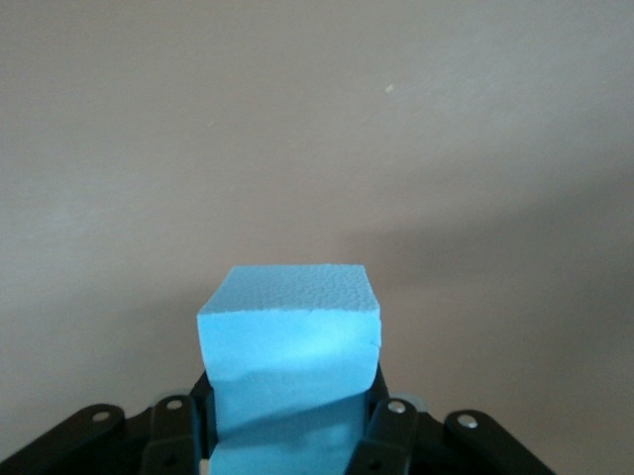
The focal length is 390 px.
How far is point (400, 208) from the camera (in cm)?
32.4
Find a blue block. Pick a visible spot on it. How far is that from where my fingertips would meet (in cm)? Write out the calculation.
Where the fingertips would meet: pixel (296, 386), depth ≈ 16.4 cm
Blue block: pixel (289, 333), depth ≈ 11.7 cm
Ahead = object depth − fingertip depth = 11.7 − 16.4 = -4.7 cm
Right of the fingertips ≈ 0.1 cm
Down from the fingertips ≈ -3.4 cm
Distance = √(ahead² + right² + down²) = √((-4.7)² + 0.1² + (-3.4)²) = 5.8 cm
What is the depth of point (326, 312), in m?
0.117
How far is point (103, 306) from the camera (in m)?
0.319
